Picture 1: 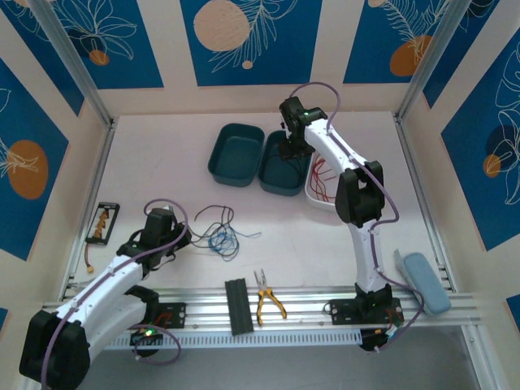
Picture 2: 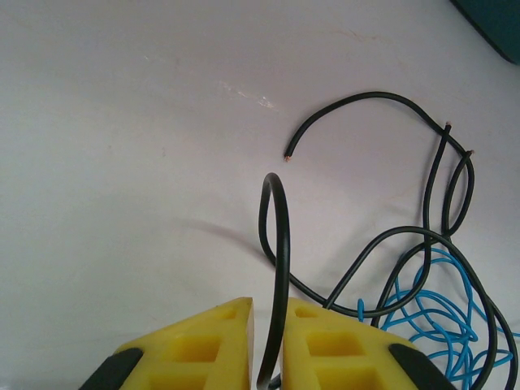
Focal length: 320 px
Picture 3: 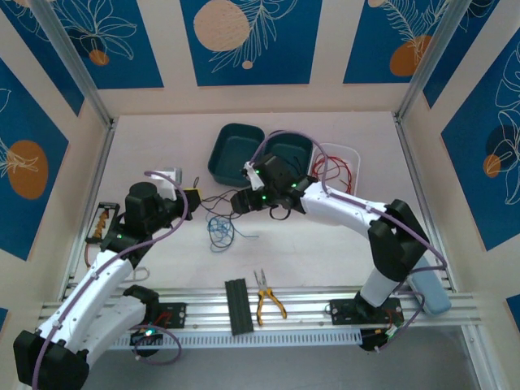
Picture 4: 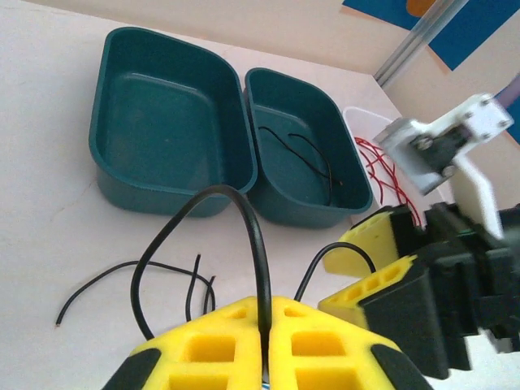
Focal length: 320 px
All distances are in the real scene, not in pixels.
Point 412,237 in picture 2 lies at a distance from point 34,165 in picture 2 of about 17.9 centimetres.
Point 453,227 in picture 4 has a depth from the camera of 18.0 centimetres.
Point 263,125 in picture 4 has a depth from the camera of 49.8 centimetres.
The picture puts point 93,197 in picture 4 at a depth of 31.2 centimetres.
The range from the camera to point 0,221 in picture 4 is 26.5 centimetres.
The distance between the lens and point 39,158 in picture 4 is 31.0 centimetres.
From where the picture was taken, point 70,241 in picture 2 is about 11.2 centimetres away.
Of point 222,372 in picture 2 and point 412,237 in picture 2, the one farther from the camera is point 412,237 in picture 2.
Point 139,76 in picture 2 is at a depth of 12.5 centimetres.
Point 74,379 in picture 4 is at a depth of 23.0 centimetres.
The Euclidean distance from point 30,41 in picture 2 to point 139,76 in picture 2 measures 3.7 centimetres.
